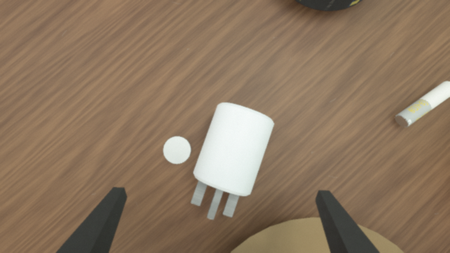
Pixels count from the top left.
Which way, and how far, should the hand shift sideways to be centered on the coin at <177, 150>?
32 millimeters left
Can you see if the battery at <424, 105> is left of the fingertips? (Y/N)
N
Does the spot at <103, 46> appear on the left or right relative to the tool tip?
Left
